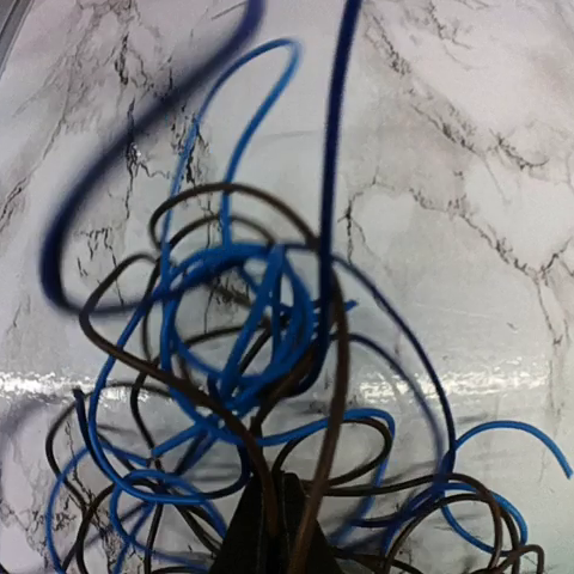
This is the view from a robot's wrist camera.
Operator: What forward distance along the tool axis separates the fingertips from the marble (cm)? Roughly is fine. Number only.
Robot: 5
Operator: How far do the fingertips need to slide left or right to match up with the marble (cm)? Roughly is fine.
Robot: right 7
